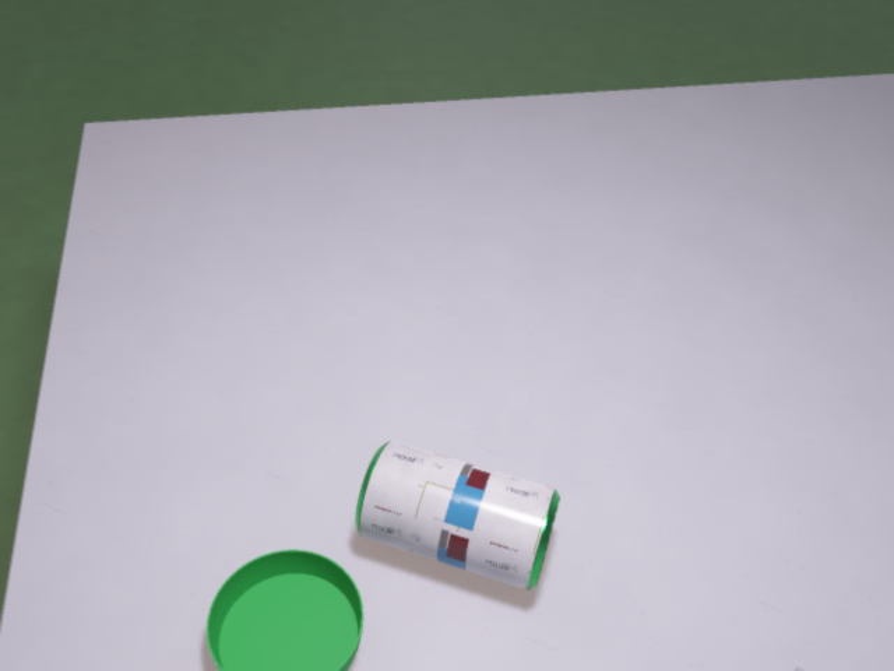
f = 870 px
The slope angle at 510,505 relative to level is 7 deg.
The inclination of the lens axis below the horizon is 45 deg.
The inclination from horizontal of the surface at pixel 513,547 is 50 deg.
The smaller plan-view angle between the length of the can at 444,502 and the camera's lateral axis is 18 deg.
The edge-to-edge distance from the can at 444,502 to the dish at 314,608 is 2.4 cm.
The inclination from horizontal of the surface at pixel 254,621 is 0 deg.
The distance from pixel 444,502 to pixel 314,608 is 10.8 cm.
